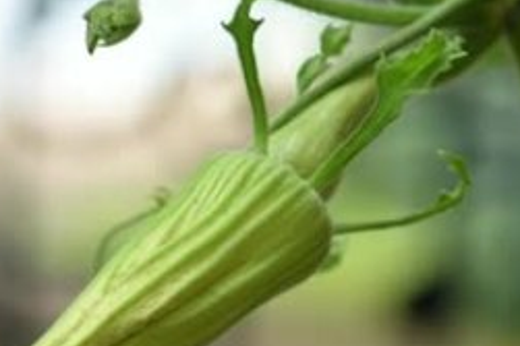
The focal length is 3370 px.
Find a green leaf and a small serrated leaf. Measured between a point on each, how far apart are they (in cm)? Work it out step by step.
Green leaf: at (249, 56), depth ~ 56.5 cm
Small serrated leaf: at (396, 92), depth ~ 56.5 cm
Offset in the image plane ~ 2.5 cm
Depth offset = 56.5 - 56.5 = 0.0 cm
Distance = sqrt(offset in the image plane**2 + depth offset**2) = sqrt(2.5**2 + 0.0**2) = 2.5 cm
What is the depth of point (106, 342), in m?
0.563
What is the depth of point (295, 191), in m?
0.573
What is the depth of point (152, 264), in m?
0.573
